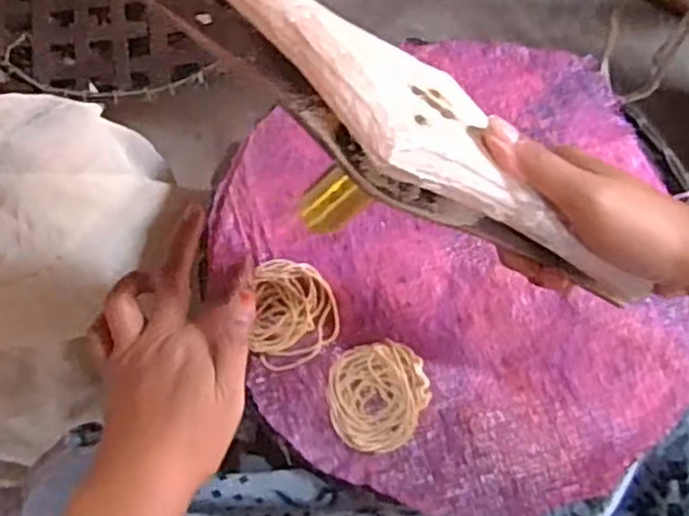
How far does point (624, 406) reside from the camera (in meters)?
0.483

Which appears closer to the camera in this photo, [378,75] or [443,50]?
[378,75]

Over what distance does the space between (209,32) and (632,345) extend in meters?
0.331

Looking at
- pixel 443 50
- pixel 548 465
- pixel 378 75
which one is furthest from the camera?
pixel 443 50

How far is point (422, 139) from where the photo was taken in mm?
361

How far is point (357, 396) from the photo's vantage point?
485mm

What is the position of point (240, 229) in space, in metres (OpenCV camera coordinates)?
(-0.076, -0.022, 0.542)

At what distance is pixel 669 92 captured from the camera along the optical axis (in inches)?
40.93

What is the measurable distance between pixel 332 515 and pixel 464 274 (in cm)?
18.0

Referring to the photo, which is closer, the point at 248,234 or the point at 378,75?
the point at 378,75

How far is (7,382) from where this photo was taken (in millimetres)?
648

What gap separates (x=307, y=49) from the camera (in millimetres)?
356

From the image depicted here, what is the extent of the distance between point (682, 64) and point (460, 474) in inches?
30.63

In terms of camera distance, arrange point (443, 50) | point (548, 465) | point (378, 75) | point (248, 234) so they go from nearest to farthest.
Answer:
1. point (378, 75)
2. point (548, 465)
3. point (248, 234)
4. point (443, 50)

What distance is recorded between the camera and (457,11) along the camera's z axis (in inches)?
44.92

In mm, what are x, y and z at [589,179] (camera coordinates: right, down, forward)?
(118, -39, 365)

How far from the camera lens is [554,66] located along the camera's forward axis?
600mm

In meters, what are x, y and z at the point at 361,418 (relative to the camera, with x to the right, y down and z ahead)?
(0.009, 0.095, 0.479)

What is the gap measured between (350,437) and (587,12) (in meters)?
0.903

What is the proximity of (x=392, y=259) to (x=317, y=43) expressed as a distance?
0.213 meters

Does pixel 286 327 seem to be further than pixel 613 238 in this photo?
Yes

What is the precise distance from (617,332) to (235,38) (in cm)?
31.0

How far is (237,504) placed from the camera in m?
0.470
